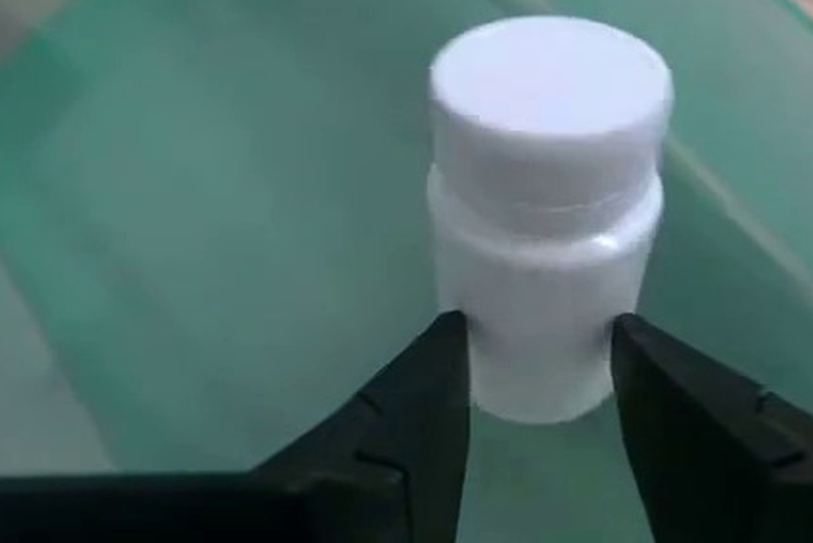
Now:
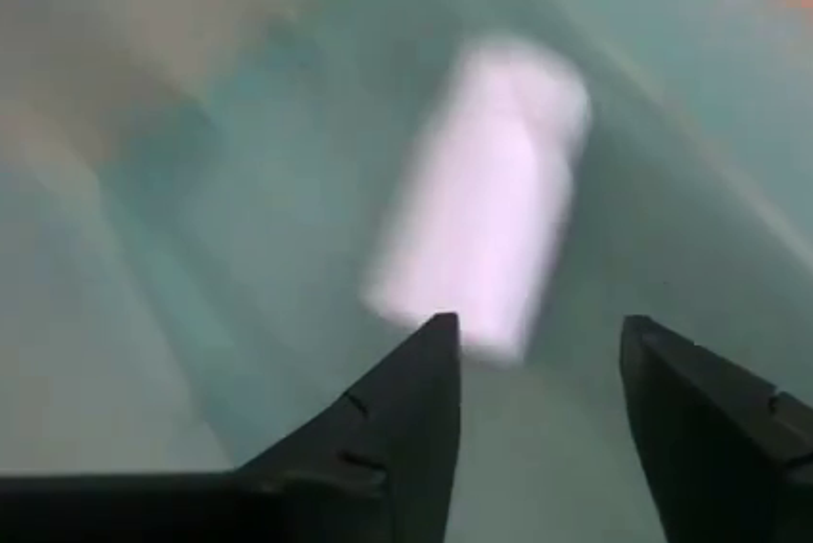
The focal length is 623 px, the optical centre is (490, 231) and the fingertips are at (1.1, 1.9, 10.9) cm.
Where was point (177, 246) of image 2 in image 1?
[30, 199]
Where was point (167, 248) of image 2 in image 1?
[19, 202]
